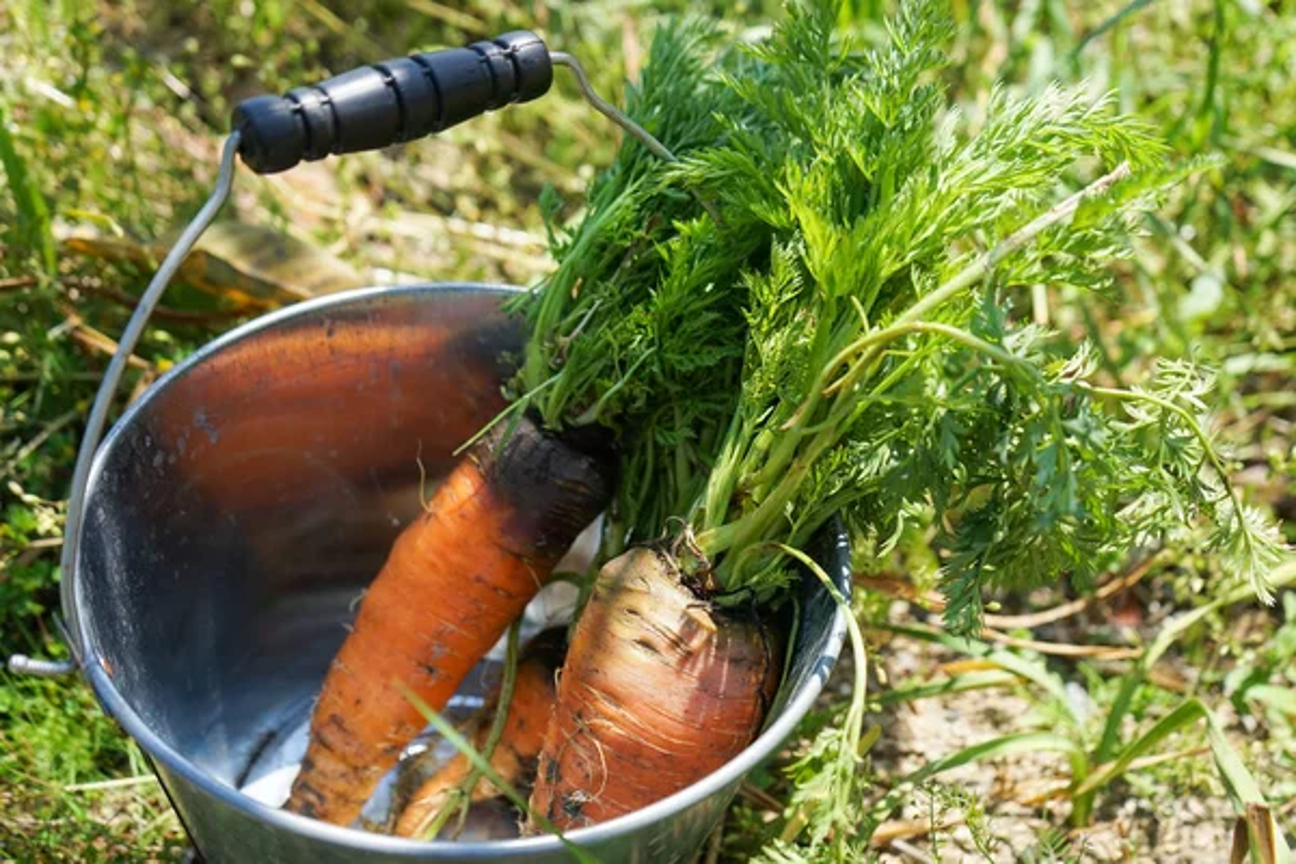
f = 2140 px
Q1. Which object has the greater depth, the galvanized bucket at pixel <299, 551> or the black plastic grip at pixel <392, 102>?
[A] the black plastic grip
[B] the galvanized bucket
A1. [B]

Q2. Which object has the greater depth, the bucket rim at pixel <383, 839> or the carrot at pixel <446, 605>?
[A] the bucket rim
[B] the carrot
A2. [B]

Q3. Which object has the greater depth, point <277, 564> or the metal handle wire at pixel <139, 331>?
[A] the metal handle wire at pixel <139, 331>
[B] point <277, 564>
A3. [B]

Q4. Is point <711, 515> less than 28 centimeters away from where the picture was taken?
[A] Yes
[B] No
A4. [B]

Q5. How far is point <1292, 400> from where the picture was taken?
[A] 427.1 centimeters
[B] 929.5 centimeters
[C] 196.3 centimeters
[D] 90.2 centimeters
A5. [D]

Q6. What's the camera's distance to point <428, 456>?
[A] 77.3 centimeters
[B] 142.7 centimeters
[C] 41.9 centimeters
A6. [A]

